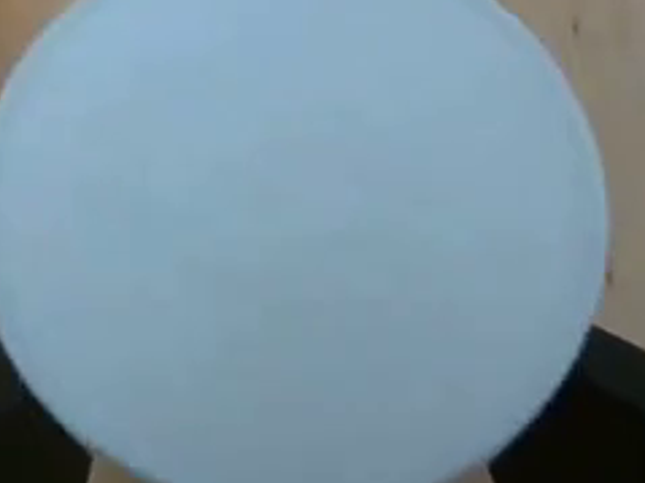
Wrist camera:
Input: How far off is the white cap near (165,454) from whoever took this picture? [cm] Roughly is fine.
Output: Seen from the camera, the white cap near (165,454) lies at a depth of 6 cm.
Input: How far is the spot at (233,55) from where the picture was taken? [cm] Roughly is fine.
Output: The image puts the spot at (233,55) at a depth of 6 cm.
Input: How much distance separates the camera from the spot at (630,354)? [cm] Roughly is fine.
Output: The camera's distance to the spot at (630,354) comes out to 9 cm.
Input: Tell me the distance from the viewpoint to the spot at (546,122). [cm] Roughly is fine.
Output: From the viewpoint of this photo, the spot at (546,122) is 7 cm away.
Input: How far off is the spot at (527,214) from whoever took this picture? [cm] Roughly is fine.
Output: From where the picture was taken, the spot at (527,214) is about 6 cm away.
Input: What is the depth value of the spot at (93,125)? [cm] Roughly is fine.
Output: Seen from the camera, the spot at (93,125) lies at a depth of 6 cm.
